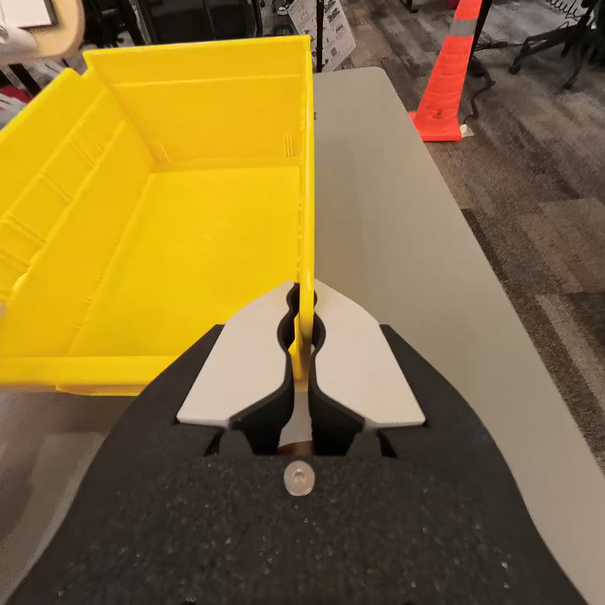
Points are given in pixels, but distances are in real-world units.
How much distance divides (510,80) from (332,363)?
280.1cm

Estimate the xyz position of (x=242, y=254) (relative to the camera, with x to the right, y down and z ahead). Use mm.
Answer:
(-57, -45, 239)

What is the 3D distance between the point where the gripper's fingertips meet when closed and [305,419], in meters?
0.092

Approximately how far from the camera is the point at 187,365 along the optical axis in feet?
0.254

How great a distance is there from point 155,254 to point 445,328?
0.265 meters

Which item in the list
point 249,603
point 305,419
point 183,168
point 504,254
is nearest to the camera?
point 249,603

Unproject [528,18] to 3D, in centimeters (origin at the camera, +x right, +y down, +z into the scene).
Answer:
(215.9, -270.9, 242.0)

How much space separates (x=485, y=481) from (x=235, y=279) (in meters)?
0.206

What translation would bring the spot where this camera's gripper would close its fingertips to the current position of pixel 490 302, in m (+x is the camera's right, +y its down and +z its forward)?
(0.152, 0.010, 0.061)

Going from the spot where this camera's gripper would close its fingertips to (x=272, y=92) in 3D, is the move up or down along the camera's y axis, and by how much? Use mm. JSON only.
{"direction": "up", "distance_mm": 202}

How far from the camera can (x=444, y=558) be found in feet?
0.132

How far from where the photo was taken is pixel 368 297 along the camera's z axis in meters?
0.216

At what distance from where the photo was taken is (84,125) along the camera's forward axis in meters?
0.225

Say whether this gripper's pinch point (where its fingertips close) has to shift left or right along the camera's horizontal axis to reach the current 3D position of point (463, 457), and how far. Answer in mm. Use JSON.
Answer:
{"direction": "right", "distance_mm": 37}

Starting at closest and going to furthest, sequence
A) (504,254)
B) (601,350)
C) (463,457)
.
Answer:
(463,457) < (601,350) < (504,254)

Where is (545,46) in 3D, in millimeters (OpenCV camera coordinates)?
(1676, -1770, 1753)

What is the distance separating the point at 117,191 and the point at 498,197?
5.092ft

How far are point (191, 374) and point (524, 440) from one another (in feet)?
0.643

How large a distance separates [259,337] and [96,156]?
273 mm

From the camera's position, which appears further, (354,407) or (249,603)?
(354,407)

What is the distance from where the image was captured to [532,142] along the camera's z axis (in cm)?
142.7

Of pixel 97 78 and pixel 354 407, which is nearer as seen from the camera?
pixel 354 407

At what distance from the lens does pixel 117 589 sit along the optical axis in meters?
0.037

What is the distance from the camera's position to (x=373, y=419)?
6.4 centimetres

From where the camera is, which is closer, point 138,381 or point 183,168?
point 138,381

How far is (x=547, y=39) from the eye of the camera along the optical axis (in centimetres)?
182.9

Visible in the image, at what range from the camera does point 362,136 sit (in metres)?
0.349
